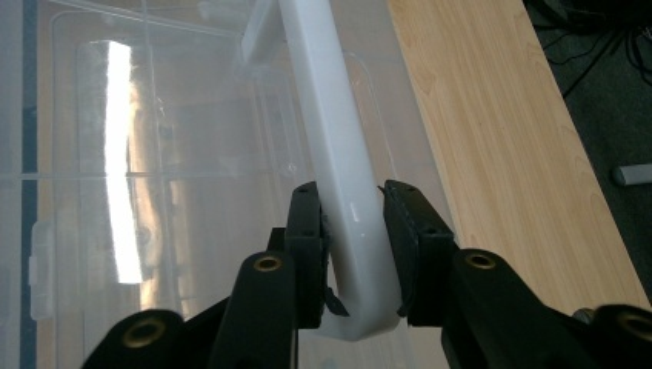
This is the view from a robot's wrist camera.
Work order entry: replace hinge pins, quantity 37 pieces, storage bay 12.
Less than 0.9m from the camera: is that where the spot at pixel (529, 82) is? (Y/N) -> Y.
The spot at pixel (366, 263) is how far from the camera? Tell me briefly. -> 0.086m.
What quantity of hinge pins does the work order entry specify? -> 37 pieces
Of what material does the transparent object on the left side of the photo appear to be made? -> Clear plastic
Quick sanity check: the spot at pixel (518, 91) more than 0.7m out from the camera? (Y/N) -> N.
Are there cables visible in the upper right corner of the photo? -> Yes, cables are visible.
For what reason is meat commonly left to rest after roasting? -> Resting allows the meat to retain more of its juices when it is carved.
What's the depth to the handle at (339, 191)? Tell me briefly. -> The handle at (339, 191) sits about 0.091m away.
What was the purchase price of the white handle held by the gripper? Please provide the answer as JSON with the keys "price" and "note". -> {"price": null, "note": "The purchase price cannot be determined from the photo."}
